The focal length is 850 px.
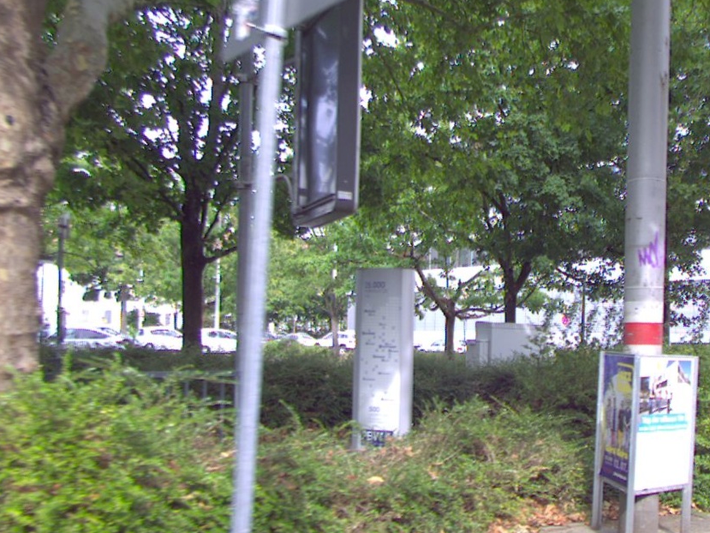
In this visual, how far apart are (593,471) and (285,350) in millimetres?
7578

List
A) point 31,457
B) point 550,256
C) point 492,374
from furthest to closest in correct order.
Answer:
point 550,256, point 492,374, point 31,457

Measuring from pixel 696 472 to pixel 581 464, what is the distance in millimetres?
1176

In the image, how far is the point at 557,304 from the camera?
755 centimetres

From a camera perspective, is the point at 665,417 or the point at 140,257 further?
the point at 140,257

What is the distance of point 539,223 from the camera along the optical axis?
64.0 feet

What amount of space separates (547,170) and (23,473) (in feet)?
50.5

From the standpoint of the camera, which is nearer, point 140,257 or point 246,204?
point 246,204

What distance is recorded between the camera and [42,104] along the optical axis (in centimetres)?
469

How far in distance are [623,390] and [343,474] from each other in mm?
2275

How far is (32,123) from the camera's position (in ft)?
15.0

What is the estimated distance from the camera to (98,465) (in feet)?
13.7

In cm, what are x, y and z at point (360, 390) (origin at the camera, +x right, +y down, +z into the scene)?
(6, 108, 770)

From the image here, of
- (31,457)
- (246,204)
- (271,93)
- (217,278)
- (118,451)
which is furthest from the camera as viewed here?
(217,278)

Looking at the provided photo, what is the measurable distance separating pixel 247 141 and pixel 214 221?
30.9 ft

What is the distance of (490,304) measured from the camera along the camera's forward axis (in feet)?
125

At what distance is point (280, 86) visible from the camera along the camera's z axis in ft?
8.15

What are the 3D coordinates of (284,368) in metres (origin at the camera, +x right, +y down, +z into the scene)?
(-1.00, 1.44, 12.46)

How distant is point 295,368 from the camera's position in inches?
490

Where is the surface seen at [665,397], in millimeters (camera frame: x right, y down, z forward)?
(2071, 831, 5427)

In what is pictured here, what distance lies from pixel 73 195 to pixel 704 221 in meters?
19.8

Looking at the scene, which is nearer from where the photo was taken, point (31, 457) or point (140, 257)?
point (31, 457)

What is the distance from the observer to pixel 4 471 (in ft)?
12.9
